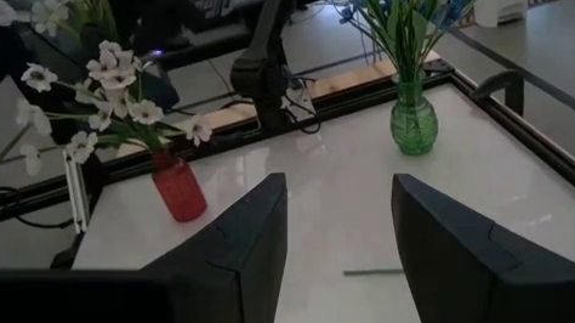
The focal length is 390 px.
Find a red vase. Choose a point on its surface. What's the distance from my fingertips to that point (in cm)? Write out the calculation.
Where the fingertips would meet: at (343, 186), depth ≈ 10.9 cm
Red vase: at (178, 191), depth ≈ 59.8 cm
Ahead = object depth − fingertip depth = 59.8 − 10.9 = 48.9 cm
Right of the fingertips ≈ -20.5 cm
Down from the fingertips ≈ 9.0 cm
Total distance = √(ahead² + right² + down²) = √(48.9² + (-20.5)² + 9.0²) = 53.8 cm
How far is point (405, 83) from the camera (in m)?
0.581
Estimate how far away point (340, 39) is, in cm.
330.4
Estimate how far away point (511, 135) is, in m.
0.623
